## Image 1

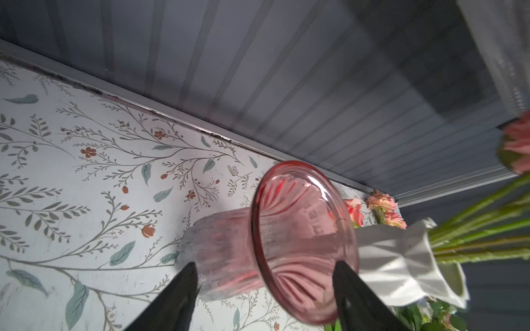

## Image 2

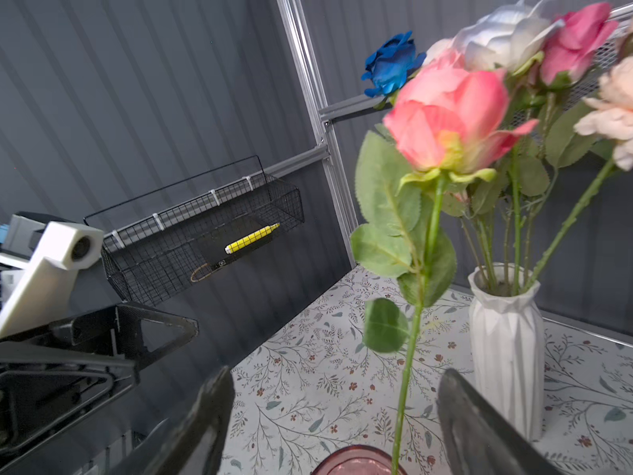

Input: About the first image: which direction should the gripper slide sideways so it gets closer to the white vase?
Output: Right.
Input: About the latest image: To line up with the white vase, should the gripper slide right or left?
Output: Right.
